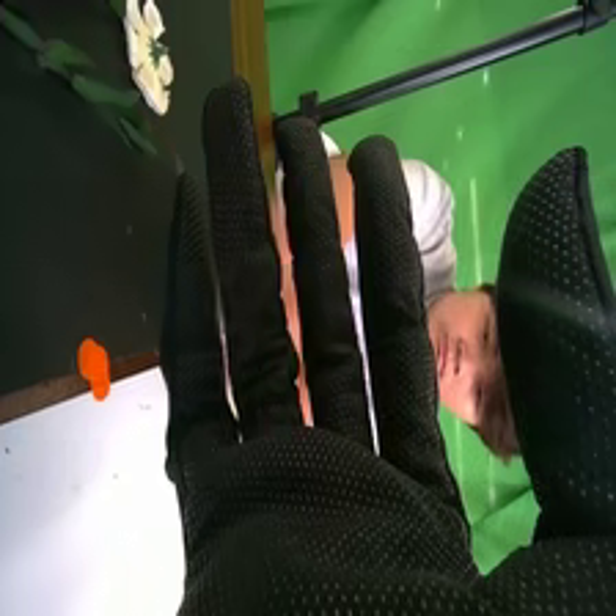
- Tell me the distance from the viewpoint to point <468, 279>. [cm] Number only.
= 123.5
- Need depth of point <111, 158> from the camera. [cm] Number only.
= 18.8
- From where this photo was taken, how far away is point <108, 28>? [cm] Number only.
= 19.3
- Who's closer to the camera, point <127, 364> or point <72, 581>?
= point <72, 581>
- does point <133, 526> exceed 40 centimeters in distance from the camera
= No
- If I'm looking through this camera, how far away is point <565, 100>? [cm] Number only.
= 117.5
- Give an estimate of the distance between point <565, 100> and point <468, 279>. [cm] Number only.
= 51.4
